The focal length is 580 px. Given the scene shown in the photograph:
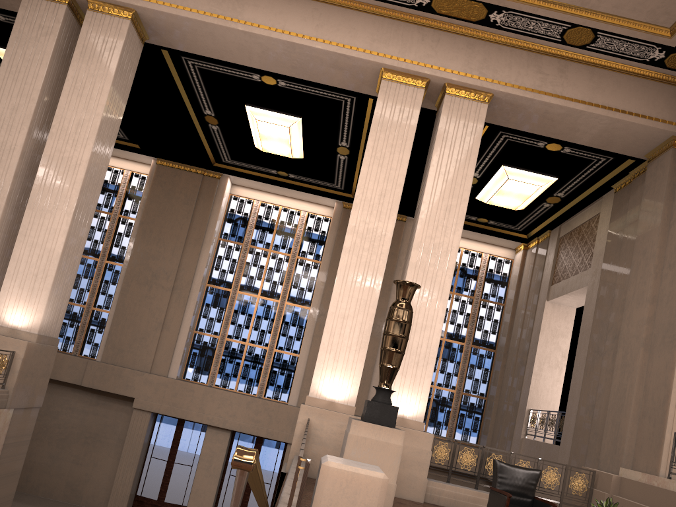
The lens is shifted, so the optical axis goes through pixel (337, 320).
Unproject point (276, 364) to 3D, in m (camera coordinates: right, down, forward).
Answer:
(-1.67, 1.22, 15.90)

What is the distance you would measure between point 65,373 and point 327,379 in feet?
30.1

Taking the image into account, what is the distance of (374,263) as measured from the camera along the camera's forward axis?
8.82 meters

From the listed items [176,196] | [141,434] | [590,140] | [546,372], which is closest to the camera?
[590,140]

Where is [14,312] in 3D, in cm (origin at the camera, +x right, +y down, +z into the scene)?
(-474, -11, 852)

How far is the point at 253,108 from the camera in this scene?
38.6 feet

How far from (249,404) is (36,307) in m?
6.98

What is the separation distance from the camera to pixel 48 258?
28.3ft

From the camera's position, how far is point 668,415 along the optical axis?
8.00m

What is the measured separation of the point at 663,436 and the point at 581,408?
2.63m

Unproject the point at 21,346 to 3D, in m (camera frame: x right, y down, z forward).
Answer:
(-4.46, 0.37, 8.19)

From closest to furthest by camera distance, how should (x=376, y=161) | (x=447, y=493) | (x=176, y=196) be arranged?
(x=447, y=493)
(x=376, y=161)
(x=176, y=196)

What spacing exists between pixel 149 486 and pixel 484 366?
31.0 feet

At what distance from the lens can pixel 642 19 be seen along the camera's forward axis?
27.1 ft

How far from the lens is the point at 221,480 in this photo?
1508 cm

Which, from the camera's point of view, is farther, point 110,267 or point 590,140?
point 110,267

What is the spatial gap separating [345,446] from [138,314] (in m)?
10.0

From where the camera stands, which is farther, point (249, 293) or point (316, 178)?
point (249, 293)

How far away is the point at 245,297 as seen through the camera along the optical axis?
16.1m

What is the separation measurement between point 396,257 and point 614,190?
5879 millimetres

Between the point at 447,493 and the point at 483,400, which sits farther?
the point at 483,400

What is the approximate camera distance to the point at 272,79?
34.8ft

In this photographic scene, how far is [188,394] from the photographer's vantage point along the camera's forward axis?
48.3 ft
